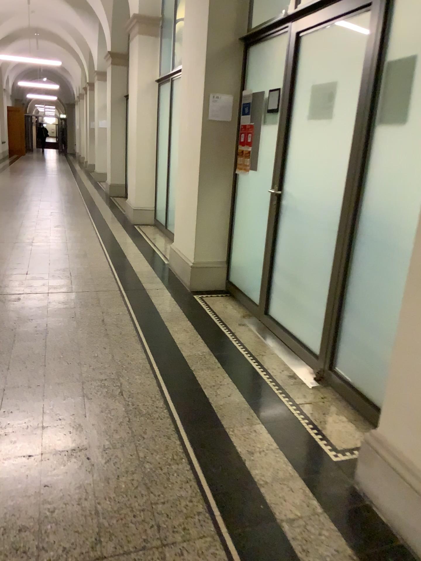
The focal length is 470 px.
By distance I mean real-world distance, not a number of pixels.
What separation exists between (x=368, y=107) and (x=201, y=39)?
2262mm

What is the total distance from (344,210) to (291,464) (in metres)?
1.34

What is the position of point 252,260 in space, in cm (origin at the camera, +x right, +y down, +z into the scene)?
(38, -12, 416)

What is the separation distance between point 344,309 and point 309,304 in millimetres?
368

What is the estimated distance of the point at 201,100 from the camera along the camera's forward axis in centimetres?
407

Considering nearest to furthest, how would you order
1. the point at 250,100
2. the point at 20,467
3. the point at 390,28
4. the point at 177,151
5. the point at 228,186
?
the point at 20,467 < the point at 390,28 < the point at 250,100 < the point at 228,186 < the point at 177,151

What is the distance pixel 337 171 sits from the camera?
2.66 meters

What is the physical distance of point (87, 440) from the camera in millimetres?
2098

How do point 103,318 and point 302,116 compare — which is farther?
point 103,318

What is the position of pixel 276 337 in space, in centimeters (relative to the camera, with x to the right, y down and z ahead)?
(48, 45, 335)

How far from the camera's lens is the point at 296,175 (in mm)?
3240

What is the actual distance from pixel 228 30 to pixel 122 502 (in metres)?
3.53

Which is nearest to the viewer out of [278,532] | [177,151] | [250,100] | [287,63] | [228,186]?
[278,532]

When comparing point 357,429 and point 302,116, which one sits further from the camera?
point 302,116

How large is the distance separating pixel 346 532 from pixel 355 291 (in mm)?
1264

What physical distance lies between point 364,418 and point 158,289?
2329 mm

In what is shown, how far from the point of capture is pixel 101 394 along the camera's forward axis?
2473 millimetres

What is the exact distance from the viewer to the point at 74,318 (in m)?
3.47

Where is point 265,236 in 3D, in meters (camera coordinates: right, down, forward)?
(0.42, -0.29, 3.52)

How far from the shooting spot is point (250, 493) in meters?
1.84

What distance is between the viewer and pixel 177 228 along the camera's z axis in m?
4.78

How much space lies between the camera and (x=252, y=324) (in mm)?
3582

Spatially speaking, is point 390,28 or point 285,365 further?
point 285,365
